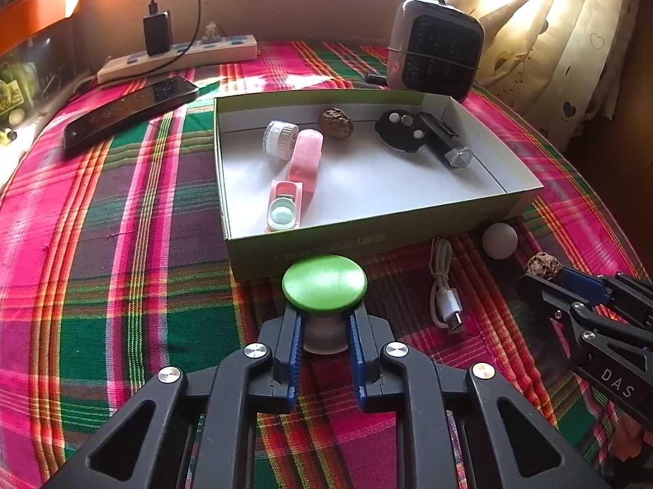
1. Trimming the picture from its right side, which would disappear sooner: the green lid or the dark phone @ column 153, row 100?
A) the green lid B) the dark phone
A
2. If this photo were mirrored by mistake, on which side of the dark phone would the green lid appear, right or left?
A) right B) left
B
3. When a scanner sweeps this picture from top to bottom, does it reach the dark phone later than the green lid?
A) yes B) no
B
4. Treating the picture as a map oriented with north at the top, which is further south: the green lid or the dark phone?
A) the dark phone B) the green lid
B
